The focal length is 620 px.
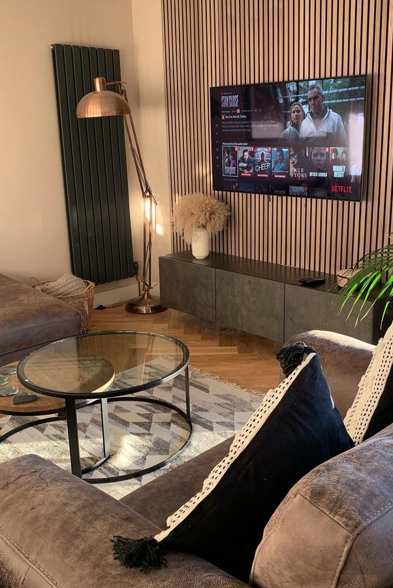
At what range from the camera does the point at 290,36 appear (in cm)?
388

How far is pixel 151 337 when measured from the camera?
313 centimetres

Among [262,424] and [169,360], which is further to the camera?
[169,360]

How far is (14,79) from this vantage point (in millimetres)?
4381

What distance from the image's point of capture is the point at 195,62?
456 cm

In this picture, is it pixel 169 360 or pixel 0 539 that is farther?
pixel 169 360

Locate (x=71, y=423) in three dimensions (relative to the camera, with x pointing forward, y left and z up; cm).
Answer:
(247, 49, -51)

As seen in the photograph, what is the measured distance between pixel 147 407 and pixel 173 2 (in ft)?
10.1

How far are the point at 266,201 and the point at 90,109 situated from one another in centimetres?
132

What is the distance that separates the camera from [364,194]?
3703mm

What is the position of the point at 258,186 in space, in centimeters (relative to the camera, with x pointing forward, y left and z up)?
(424, -43, 74)

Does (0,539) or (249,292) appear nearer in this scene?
(0,539)

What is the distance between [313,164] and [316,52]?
2.23ft

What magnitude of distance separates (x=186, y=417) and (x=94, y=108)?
2.05 m

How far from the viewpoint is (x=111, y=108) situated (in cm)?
388

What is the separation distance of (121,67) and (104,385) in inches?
131

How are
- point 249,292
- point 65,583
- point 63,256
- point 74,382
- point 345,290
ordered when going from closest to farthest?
point 65,583 < point 74,382 < point 345,290 < point 249,292 < point 63,256

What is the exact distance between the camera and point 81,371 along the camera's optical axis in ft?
8.87

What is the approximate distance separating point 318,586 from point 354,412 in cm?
74

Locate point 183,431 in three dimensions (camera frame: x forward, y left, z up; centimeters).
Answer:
(301, 6, -66)

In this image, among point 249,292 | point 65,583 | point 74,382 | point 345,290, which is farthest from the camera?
point 249,292

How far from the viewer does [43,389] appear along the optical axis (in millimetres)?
2457

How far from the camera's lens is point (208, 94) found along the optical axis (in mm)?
4505
